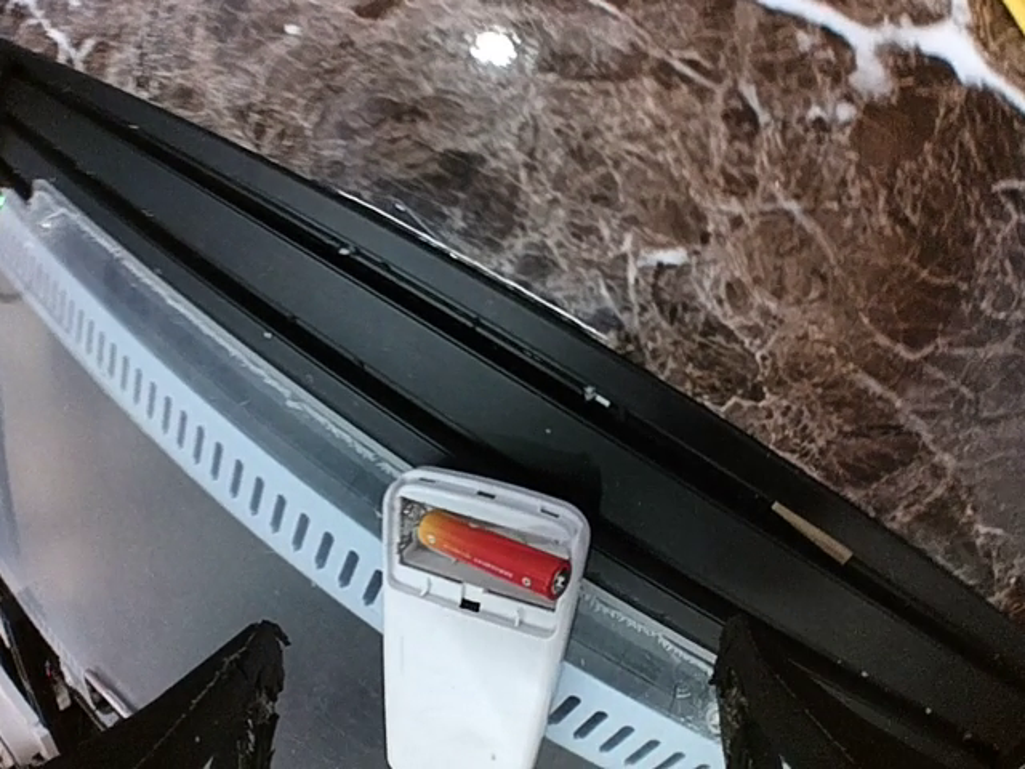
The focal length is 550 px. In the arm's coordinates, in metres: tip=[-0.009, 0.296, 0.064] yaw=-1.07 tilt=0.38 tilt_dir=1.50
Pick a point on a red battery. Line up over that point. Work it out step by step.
Red battery: at (494, 553)
Where the gripper would land: (539, 583)
Error right in the image ≈ -0.013 m
Error up in the image ≈ 0.003 m
Image right, in the arm's axes = (cos(yaw), sin(yaw)) = (cos(-1.07), sin(-1.07)) = (0.480, -0.877)
Image up, in the arm's axes = (-sin(yaw), cos(yaw)) = (0.877, 0.480)
Move = error right × image right + error up × image up = -0.013 × (0.480, -0.877) + 0.003 × (0.877, 0.480) = (-0.004, 0.013) m
New position = tip + move = (-0.009, 0.296) + (-0.004, 0.013) = (-0.013, 0.309) m
Length of the move = √((-0.004)² + 0.013²) = 0.014 m
Lined up before moving (within 0.02 m)? 0.014 < 0.02, so yes
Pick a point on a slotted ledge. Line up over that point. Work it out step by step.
Slotted ledge: at (242, 465)
Where the gripper would land: (539, 583)
Error right in the image ≈ -0.117 m
Error up in the image ≈ 0.001 m
Image right, in the arm's axes = (cos(yaw), sin(yaw)) = (cos(-1.07), sin(-1.07)) = (0.480, -0.877)
Image up, in the arm's axes = (-sin(yaw), cos(yaw)) = (0.877, 0.480)
Move = error right × image right + error up × image up = -0.117 × (0.480, -0.877) + 0.001 × (0.877, 0.480) = (-0.055, 0.103) m
New position = tip + move = (-0.009, 0.296) + (-0.055, 0.103) = (-0.064, 0.399) m
Length of the move = √((-0.055)² + 0.103²) = 0.117 m
Lined up before moving (within 0.02 m)? 0.117 ≥ 0.02, so no
